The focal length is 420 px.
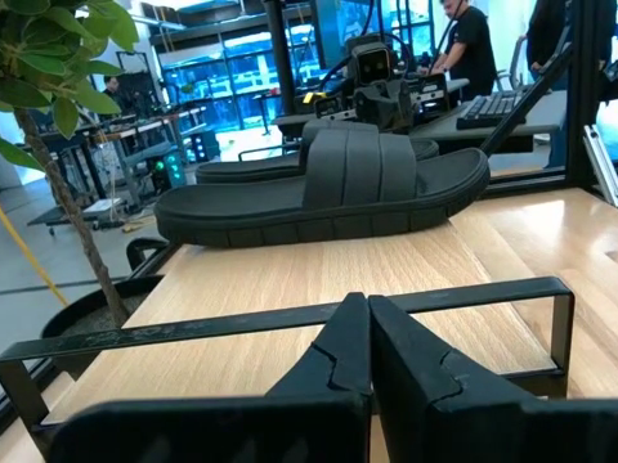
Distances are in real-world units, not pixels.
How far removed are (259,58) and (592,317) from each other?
4.624 m

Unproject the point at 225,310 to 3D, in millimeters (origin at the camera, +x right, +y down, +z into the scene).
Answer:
(-45, 43, 228)

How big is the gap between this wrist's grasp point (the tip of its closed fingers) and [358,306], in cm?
1.4

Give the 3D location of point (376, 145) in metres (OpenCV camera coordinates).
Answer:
(0.047, -0.059, 0.287)

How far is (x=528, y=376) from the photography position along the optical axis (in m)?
0.147

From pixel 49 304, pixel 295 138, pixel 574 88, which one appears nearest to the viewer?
pixel 574 88

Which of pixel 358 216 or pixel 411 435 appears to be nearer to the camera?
pixel 411 435

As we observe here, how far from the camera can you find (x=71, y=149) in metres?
4.664

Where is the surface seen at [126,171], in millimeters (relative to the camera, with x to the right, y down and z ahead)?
(-2061, -678, 4823)

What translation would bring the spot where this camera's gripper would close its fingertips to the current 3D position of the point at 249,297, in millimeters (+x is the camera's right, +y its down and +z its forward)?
(-49, 17, 126)

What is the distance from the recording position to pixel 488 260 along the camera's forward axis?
519 millimetres

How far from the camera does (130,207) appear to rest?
4.710m

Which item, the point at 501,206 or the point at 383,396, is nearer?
the point at 383,396

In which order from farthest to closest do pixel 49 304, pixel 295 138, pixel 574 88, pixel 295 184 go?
pixel 49 304
pixel 295 138
pixel 574 88
pixel 295 184

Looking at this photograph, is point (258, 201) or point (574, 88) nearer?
point (258, 201)

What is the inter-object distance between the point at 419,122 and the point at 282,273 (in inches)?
40.42

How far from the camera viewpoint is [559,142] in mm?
866

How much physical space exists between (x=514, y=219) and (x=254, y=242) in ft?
1.587

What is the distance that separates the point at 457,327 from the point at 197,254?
0.201 metres

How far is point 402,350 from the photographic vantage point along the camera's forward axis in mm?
74

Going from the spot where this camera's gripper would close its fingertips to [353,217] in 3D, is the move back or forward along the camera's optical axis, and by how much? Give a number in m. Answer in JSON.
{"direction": "forward", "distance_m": 0.169}

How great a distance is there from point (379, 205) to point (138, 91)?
204.28 inches

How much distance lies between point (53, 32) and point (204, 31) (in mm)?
4858

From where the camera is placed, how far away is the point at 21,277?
10.649 ft

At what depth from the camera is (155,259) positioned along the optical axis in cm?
69.3

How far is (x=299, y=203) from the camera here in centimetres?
28.8

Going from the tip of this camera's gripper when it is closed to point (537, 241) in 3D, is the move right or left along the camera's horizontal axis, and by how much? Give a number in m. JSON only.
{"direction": "right", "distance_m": 0.292}
